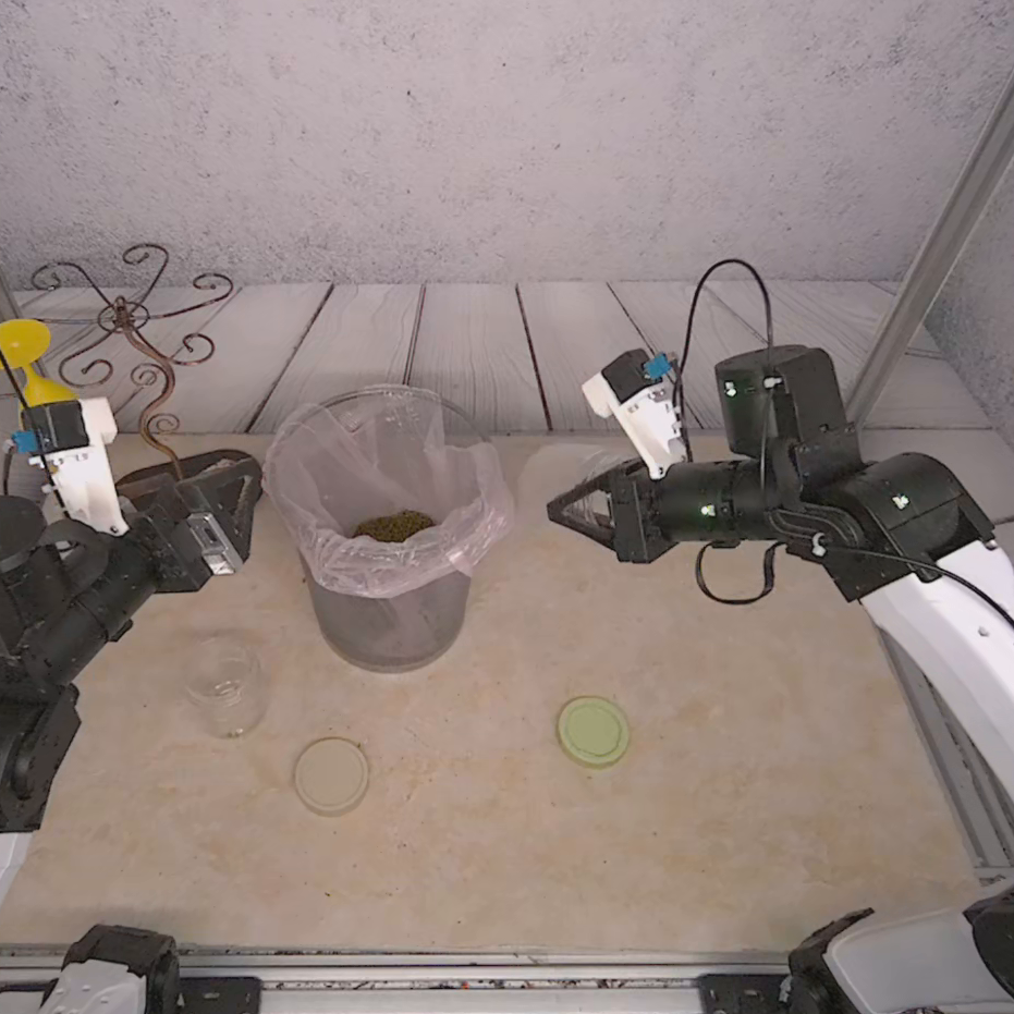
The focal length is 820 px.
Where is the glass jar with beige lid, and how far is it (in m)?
(229, 697), 0.867 m
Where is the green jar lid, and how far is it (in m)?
(590, 729), 0.926 m
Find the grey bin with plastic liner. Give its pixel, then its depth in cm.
(341, 459), 93.2 cm
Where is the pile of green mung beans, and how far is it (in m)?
(405, 523), 1.028 m
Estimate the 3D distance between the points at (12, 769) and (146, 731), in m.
0.550
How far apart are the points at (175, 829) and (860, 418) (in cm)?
108.6
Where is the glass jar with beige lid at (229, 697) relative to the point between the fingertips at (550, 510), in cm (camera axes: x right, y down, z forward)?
-30.5, 20.1, 19.8
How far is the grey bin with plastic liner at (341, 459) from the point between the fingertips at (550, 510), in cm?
33.0
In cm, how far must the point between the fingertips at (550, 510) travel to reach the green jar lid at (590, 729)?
37.0
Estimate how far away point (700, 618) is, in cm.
103.4
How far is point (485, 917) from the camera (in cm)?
80.9
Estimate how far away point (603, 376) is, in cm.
60.4
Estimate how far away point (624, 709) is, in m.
0.946
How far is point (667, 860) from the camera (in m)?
0.840
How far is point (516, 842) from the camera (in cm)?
85.5
